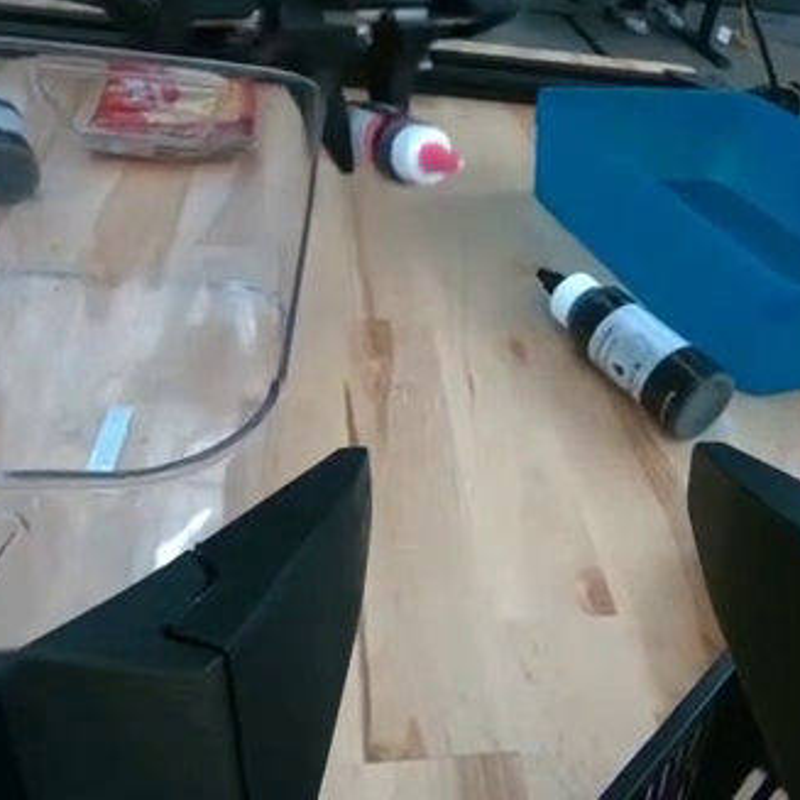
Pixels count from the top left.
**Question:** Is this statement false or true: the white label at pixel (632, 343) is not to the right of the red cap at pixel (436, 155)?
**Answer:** false

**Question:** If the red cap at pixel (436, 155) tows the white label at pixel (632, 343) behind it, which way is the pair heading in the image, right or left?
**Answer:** left

